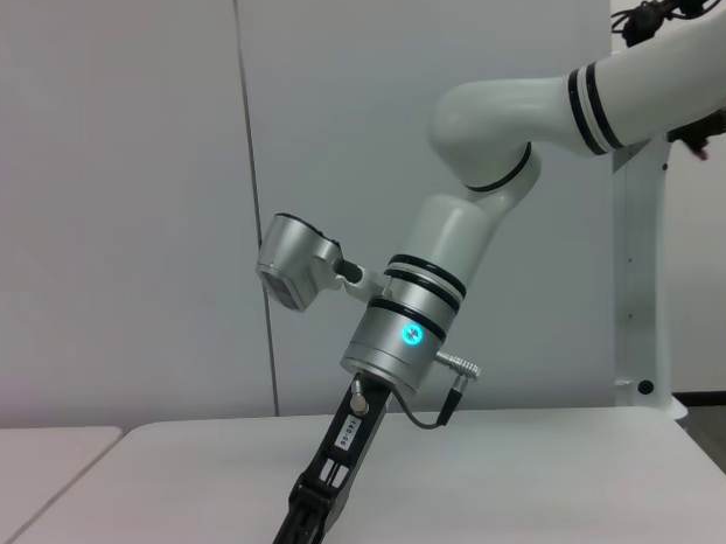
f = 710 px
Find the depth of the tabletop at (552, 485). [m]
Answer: From where the picture was taken, the tabletop at (552, 485) is about 0.591 m away.
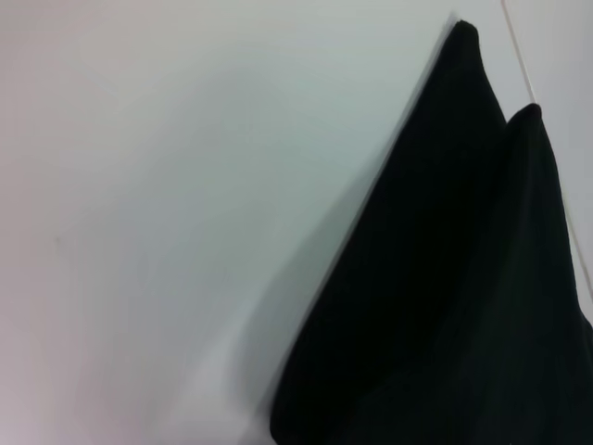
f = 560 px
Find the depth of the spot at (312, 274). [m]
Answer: From where the picture was taken, the spot at (312, 274) is about 0.197 m away.
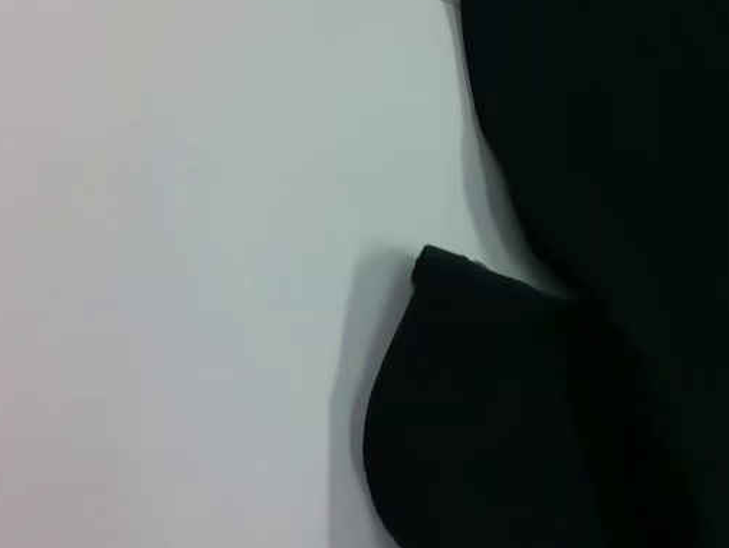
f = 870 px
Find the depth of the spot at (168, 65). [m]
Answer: From where the picture was taken, the spot at (168, 65) is about 0.267 m away.
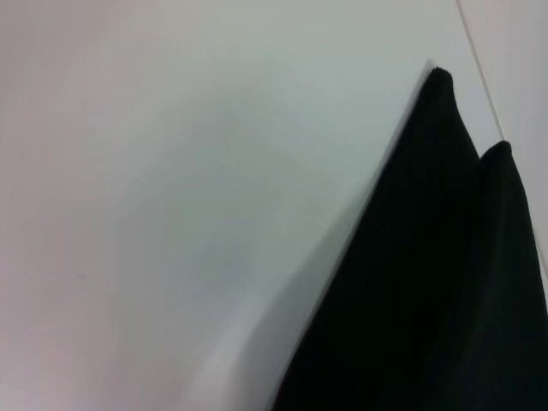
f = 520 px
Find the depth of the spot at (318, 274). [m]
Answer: From where the picture was taken, the spot at (318, 274) is about 0.204 m away.
